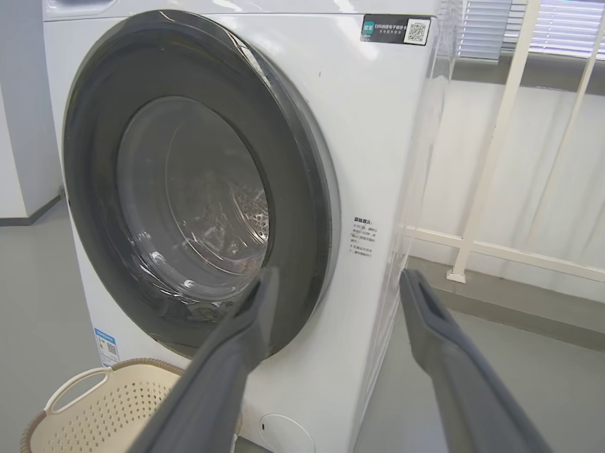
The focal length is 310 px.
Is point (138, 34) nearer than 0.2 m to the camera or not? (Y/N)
N
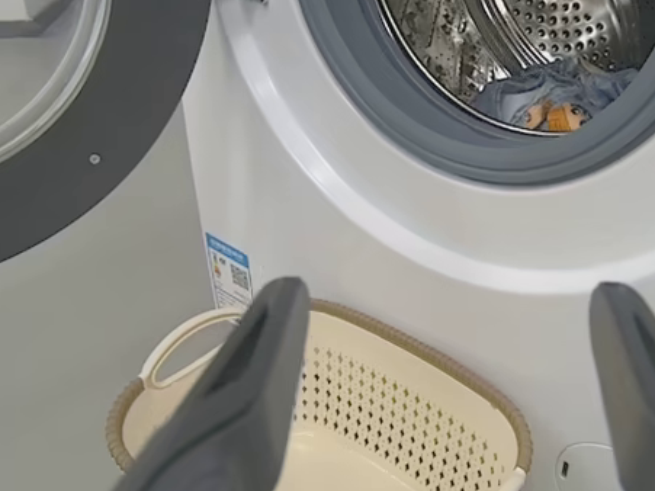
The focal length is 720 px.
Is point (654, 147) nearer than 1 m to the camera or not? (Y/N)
Y
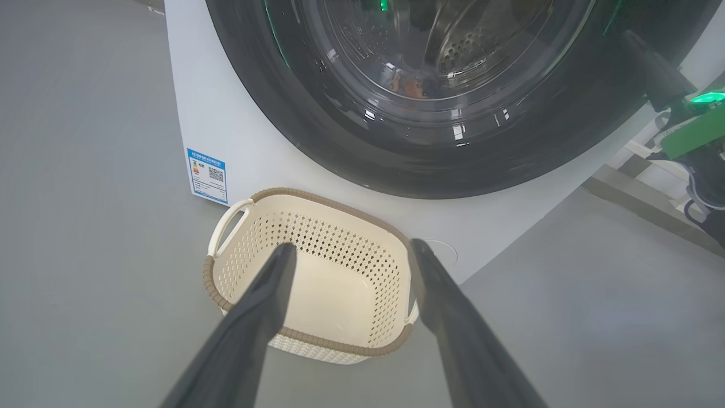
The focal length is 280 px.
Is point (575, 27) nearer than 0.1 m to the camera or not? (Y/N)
N
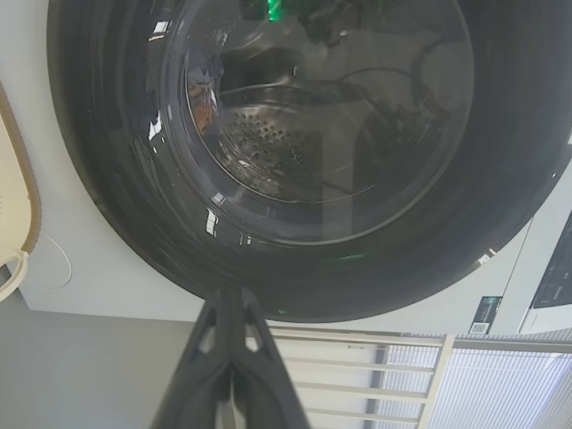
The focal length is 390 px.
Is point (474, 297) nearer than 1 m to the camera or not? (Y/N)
Y
